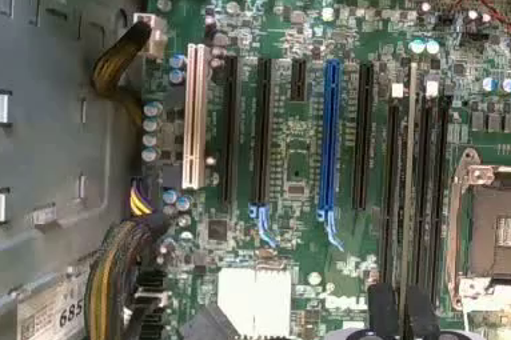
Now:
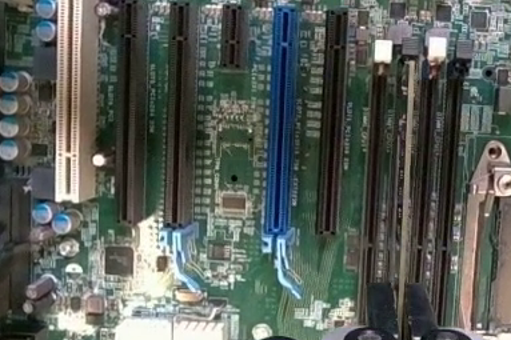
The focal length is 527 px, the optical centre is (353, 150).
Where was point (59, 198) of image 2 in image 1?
[184, 185]
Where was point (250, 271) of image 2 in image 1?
[306, 236]
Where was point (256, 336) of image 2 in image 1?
[311, 282]
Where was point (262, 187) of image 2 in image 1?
[315, 179]
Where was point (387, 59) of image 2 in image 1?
[400, 95]
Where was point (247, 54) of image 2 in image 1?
[306, 90]
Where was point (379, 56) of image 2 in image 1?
[395, 93]
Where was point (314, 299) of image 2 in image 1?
[349, 255]
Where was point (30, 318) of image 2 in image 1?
[156, 269]
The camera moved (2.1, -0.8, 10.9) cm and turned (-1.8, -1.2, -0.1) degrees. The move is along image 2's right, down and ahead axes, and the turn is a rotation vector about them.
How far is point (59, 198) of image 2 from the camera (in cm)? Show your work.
Match in image 1: (184, 185)
Lens distortion: small
Without the rotation = (184, 185) rotated by (1.8, 1.2, 0.1) degrees = (196, 168)
Parallax in x = 196 - 59 = 137 px
Pixels from centre = 196 - 353 = -157 px
Depth = (focal length * move right - pixels from centre * move ahead) / parallax = (527 * 2.1 - (-157) * 10.9) / 137 = (1106.7 - (-1711.3)) / 137 = 2818 / 137 = 20.6 cm
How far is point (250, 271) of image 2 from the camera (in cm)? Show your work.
Match in image 1: (306, 236)
Lens distortion: small
Without the rotation = (306, 236) rotated by (1.8, 1.2, 0.1) degrees = (317, 219)
Parallax in x = 317 - 250 = 67 px
Pixels from centre = 317 - 353 = -36 px
Depth = (focal length * move right - pixels from centre * move ahead) / parallax = (527 * 2.1 - (-36) * 10.9) / 67 = (1106.7 - (-392.4)) / 67 = 1499.1 / 67 = 22.4 cm
